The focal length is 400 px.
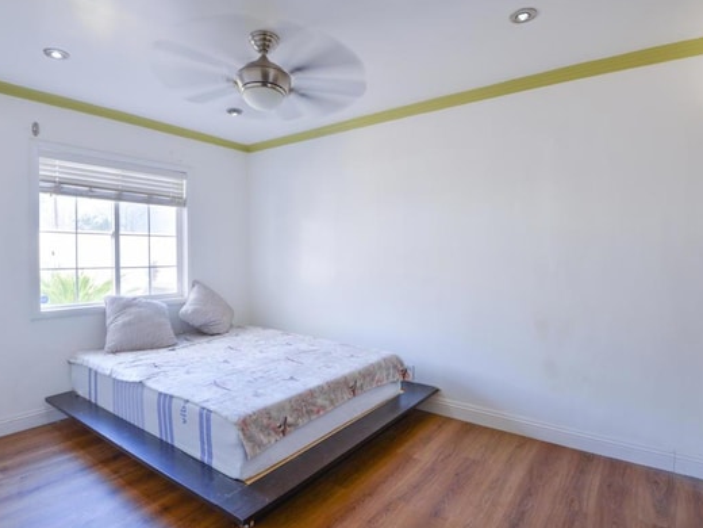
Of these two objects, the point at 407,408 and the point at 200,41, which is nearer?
the point at 200,41

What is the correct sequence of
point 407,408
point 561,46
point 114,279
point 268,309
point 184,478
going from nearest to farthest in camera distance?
point 184,478 < point 561,46 < point 407,408 < point 114,279 < point 268,309

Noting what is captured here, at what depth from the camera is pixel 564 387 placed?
8.99 feet

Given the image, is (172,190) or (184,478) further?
(172,190)

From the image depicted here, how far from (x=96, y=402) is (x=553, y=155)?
3.72m

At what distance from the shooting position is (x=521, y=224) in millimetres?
2881

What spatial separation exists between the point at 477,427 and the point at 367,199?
2103 mm

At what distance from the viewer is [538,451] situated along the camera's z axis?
8.79ft

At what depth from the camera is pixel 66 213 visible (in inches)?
128

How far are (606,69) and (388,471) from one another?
2.88 m

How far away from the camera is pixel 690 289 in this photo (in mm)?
2362

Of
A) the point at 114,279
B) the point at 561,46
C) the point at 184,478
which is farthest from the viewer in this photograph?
the point at 114,279

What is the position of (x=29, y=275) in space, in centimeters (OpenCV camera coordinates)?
(-241, 9, 300)

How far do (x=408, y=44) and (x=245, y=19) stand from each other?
0.95 m

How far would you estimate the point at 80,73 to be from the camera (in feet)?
8.93

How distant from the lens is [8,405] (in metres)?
2.91

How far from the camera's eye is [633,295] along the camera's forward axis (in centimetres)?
251

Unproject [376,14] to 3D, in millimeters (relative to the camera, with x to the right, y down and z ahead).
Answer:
(131, -1304, 2090)

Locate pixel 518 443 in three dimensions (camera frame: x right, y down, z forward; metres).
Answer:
(1.17, 1.26, 2.80)

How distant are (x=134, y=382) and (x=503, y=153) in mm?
2984

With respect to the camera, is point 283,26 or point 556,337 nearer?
point 283,26

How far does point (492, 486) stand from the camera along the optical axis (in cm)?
228

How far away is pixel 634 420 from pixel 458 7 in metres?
2.65
